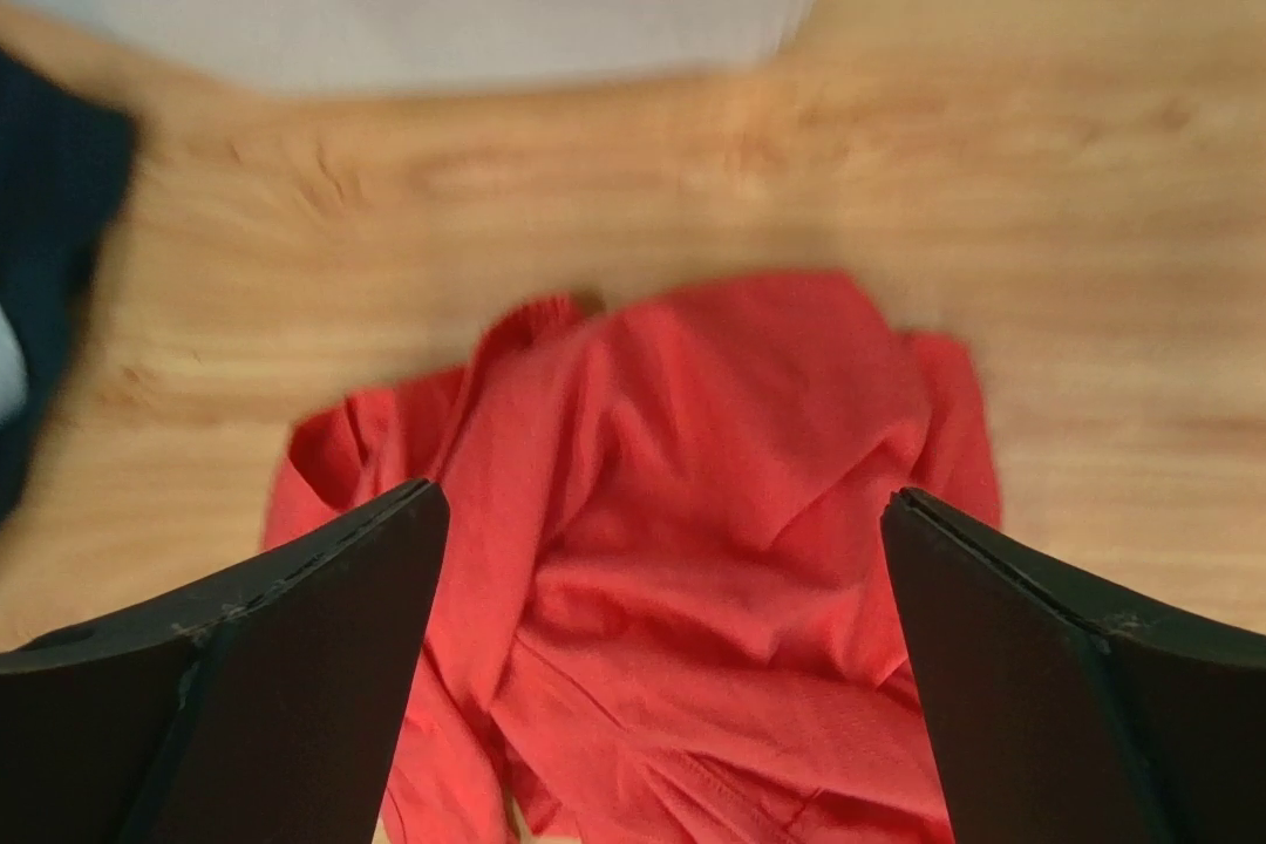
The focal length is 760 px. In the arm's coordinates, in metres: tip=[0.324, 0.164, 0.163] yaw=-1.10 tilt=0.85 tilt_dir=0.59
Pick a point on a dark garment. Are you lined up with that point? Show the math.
Dark garment: pixel (25, 148)
Going straight down, the gripper lands at: (707, 458)
Gap right in the picture ≈ -0.279 m
Gap up in the picture ≈ 0.122 m
Picture right, in the arm's axes = (cos(yaw), sin(yaw)) = (cos(-1.10), sin(-1.10)) = (0.454, -0.891)
Picture up, in the arm's axes = (-sin(yaw), cos(yaw)) = (0.891, 0.454)
Move = gap right · picture right + gap up · picture up = -0.279 · (0.454, -0.891) + 0.122 · (0.891, 0.454) = (-0.018, 0.304) m
Target = tip + move = (0.324, 0.164) + (-0.018, 0.304) = (0.306, 0.468) m
Length of the move = √((-0.018)² + 0.304²) = 0.305 m
Lined up (within 0.02 m)? 0.305 ≥ 0.02, so no
